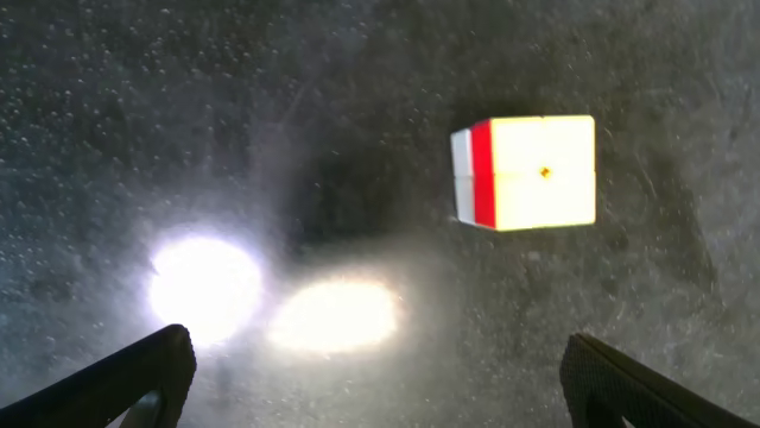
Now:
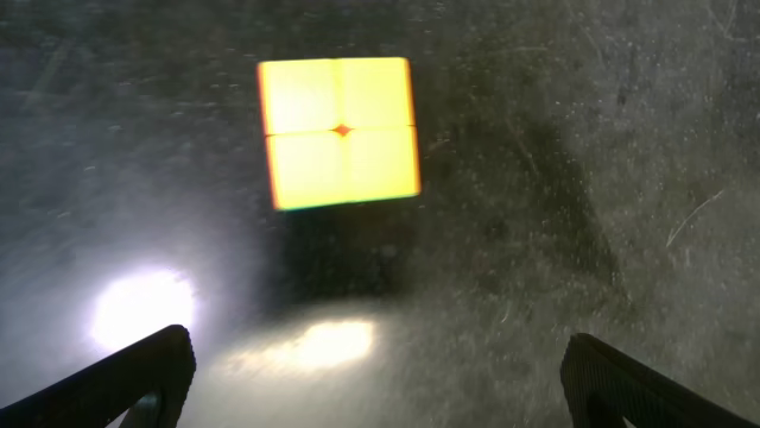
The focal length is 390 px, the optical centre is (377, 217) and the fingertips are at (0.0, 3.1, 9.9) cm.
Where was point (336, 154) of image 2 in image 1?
[540, 190]
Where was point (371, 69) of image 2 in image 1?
[568, 125]
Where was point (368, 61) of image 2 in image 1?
[567, 118]
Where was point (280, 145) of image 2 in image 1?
[501, 182]
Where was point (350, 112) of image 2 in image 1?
[551, 158]
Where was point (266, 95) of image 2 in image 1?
[494, 144]
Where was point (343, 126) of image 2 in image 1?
[545, 169]
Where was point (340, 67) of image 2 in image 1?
[546, 123]
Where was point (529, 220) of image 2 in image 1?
[645, 236]
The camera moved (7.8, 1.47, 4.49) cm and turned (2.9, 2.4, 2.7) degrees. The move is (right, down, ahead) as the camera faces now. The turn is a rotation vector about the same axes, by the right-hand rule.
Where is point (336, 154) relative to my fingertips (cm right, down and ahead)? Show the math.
Match in image 1: (540, 190)
Lens distortion: small
Without the rotation = (540, 190) rotated by (-2.9, -2.4, -2.7) degrees = (520, 203)
Parallax in x = 520 - 336 = 184 px
Pixels from centre = 520 - 377 = 143 px
Depth = (focal length × move right - pixels from centre × move ahead) / parallax = (390 × 7.8 - 143 × 4.49) / 184 = (3042 - 642.07) / 184 = 2399.93 / 184 = 13.0 cm
Right of the camera = (x - centre x) × depth / focal length = (336 - 377) × 13.0 / 390 = -1.4 cm
Down from the camera = (y - centre y) × depth / focal length = (154 - 217) × 13.0 / 390 = -2.1 cm
Offset = (right, down, depth) - fingertips = (-1.4, -2.1, 13.0) - (0.0, 3.1, 9.9) = (-1.4, -5.2, 3.1) cm
Between the fingers? no
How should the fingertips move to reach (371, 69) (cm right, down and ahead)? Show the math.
Match in image 1: (568, 125)
Lens distortion: small
Without the rotation = (568, 125) rotated by (-2.9, -2.4, -2.7) degrees = (542, 139)
Parallax in x = 542 - 371 = 171 px
Pixels from centre = 542 - 377 = 165 px
Depth = (focal length × move right - pixels from centre × move ahead) / parallax = (390 × 7.8 - 165 × 4.49) / 171 = (3042 - 740.85) / 171 = 2301.15 / 171 = 13.5 cm
Right of the camera = (x - centre x) × depth / focal length = (371 - 377) × 13.5 / 390 = -0.2 cm
Down from the camera = (y - centre y) × depth / focal length = (69 - 217) × 13.5 / 390 = -5.1 cm
Offset = (right, down, depth) - fingertips = (-0.2, -5.1, 13.5) - (0.0, 3.1, 9.9) = (-0.2, -8.2, 3.6) cm
Between the fingers? no
